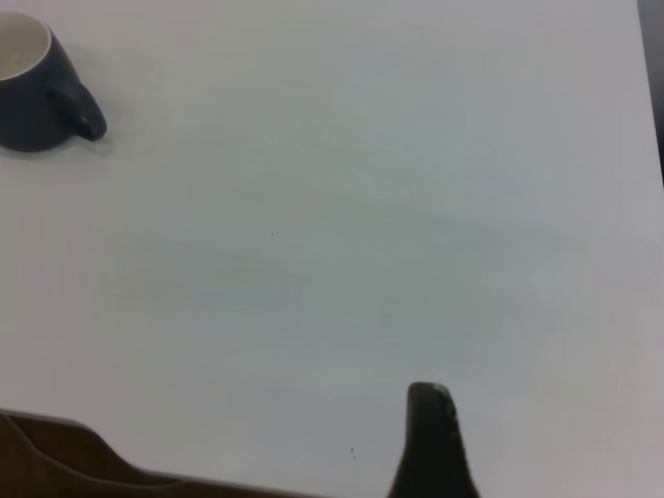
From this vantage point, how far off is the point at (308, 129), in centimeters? approximately 58.9 cm
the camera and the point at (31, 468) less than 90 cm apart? yes
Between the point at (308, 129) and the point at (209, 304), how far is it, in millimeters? approximately 196 mm
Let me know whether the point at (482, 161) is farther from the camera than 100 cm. no
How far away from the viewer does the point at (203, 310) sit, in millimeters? approximately 497 mm
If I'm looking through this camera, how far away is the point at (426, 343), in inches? approximately 19.4 in
